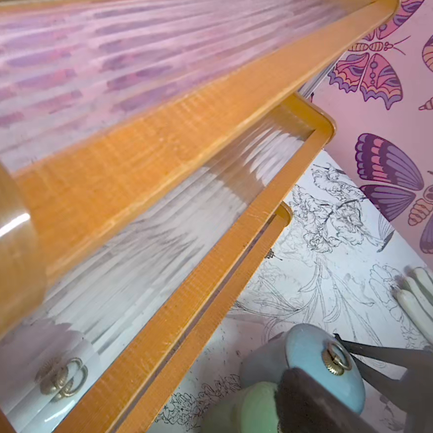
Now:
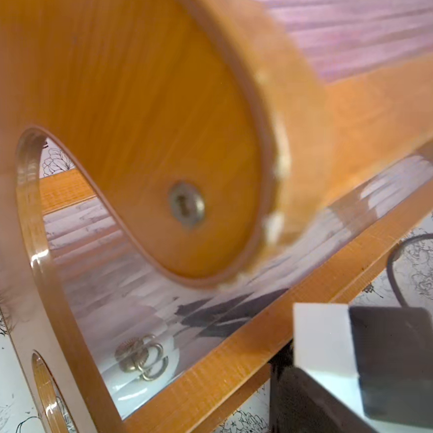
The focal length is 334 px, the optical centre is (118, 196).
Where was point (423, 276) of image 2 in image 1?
[312, 234]
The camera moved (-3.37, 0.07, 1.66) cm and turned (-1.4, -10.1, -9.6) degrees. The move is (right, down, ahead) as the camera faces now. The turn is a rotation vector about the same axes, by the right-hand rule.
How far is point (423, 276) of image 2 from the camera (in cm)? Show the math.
Match in image 1: (312, 234)
Lens distortion: small, but non-square pixels can throw off triangulation
Depth by eye ≈ 48.5 cm
